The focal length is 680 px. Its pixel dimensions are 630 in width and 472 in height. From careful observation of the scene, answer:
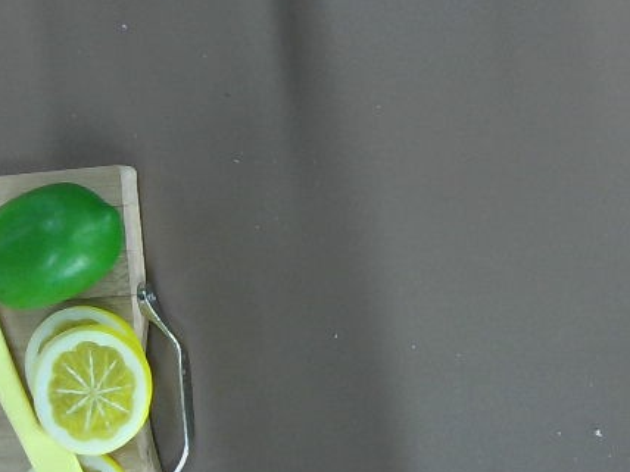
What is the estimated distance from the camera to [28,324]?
0.353 m

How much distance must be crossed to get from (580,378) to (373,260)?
4.59 inches

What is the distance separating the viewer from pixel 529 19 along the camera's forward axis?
0.318 m

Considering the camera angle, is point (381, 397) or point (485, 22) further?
point (381, 397)

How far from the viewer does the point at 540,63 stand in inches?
12.56

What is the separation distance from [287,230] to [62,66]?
0.145 metres

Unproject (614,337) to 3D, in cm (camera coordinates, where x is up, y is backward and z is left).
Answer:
(-5.0, -32.3, -14.5)

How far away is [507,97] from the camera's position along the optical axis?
1.059ft

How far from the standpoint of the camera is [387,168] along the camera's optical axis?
33.5 cm

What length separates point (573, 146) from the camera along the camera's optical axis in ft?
1.047

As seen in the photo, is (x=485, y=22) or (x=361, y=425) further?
(x=361, y=425)

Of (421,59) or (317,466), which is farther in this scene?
(317,466)

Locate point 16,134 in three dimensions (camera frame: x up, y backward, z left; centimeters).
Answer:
(5.3, -36.6, 15.5)

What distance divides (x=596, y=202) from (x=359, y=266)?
0.395ft

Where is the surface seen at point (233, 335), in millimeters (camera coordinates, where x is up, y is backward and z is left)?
(-51, -354, 41)

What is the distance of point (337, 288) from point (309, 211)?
0.137 feet

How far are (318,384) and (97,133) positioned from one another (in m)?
0.172

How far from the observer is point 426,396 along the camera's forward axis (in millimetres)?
340

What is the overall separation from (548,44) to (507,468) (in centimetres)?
21.0

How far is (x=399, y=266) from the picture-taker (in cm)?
33.8

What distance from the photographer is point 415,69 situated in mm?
329
